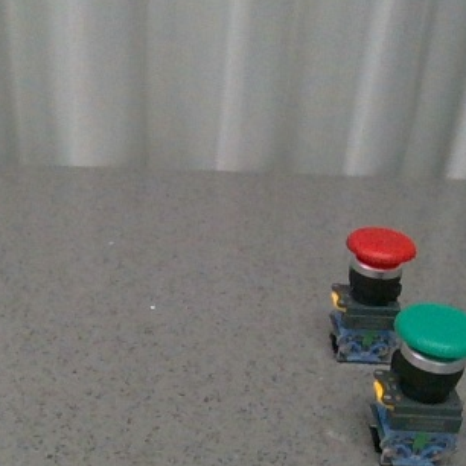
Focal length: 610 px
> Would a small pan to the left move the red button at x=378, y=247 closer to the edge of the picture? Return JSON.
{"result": "yes"}
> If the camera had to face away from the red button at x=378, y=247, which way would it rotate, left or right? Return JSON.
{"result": "left"}
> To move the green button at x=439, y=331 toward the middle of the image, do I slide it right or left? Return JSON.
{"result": "left"}
